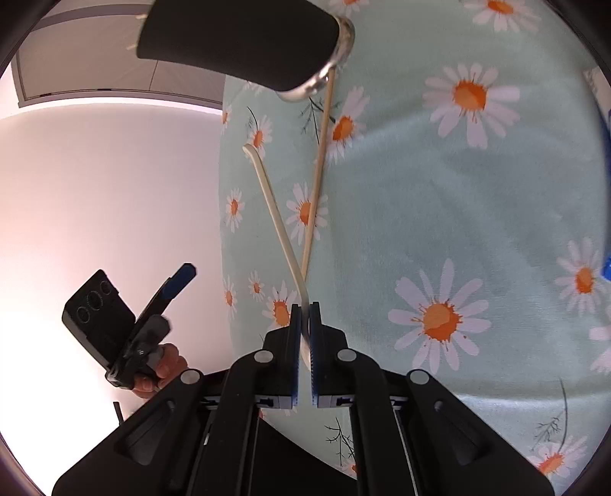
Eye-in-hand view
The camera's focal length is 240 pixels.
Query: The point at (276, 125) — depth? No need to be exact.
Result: roughly 23 cm
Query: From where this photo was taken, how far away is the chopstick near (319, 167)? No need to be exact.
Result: roughly 18 cm
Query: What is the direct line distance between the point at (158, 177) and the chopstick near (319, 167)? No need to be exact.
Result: roughly 140 cm
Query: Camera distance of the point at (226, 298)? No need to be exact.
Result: roughly 34 cm
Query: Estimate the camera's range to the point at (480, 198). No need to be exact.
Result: roughly 9 cm
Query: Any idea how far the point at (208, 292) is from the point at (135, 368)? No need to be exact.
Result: roughly 130 cm
